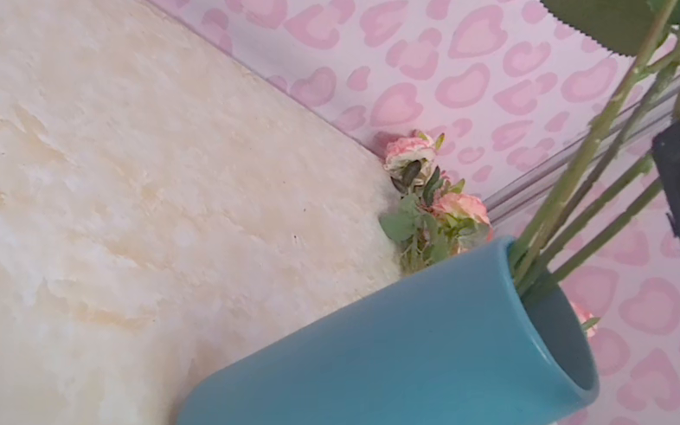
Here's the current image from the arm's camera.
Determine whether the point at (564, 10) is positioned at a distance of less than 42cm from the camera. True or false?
true
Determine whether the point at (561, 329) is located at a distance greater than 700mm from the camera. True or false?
false
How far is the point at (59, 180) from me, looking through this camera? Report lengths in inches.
14.4in
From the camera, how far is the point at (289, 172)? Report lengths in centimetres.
61.1cm
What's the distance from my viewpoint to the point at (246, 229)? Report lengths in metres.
0.502m
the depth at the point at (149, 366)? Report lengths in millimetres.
350mm
